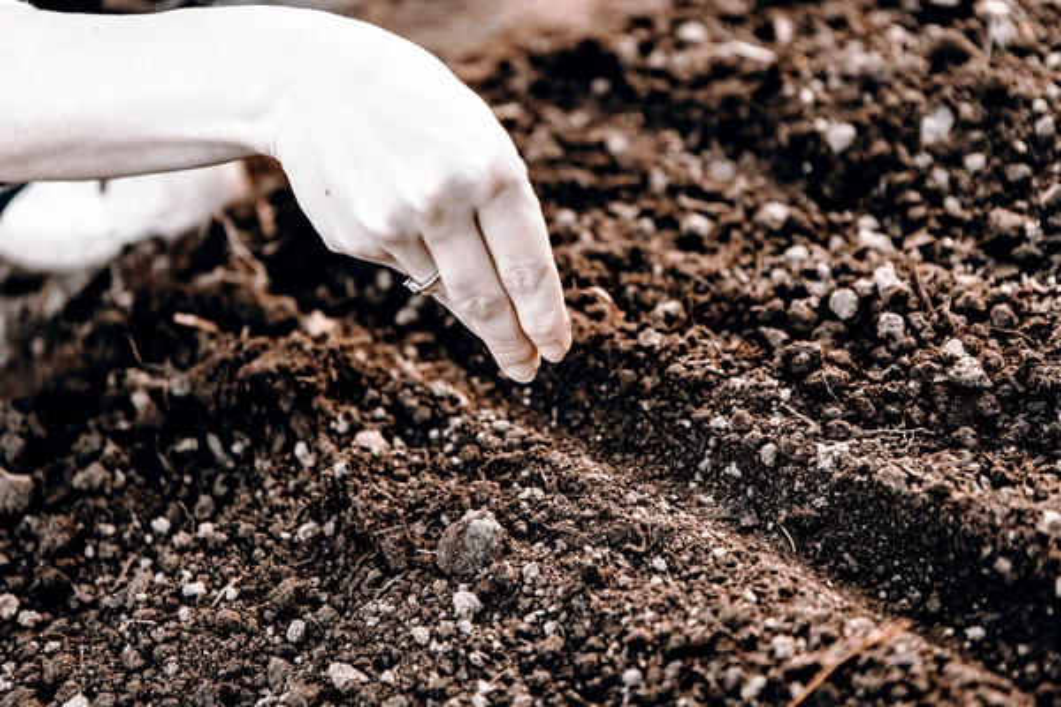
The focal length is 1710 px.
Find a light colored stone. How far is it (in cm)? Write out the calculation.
Pixel: (469, 543)
Endpoints: (442, 570), (494, 518)
Span in pixels = sqrt((494 - 442)^2 + (570 - 518)^2) = 74 px
Physical span: about 2.9 cm
Distance = focal length * physical span / span in pixels = 1710 * 2.9 / 74 = 67.0 cm
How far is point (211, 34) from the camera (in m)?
0.66
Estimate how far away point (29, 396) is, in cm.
79.5
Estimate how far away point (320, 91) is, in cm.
62.4
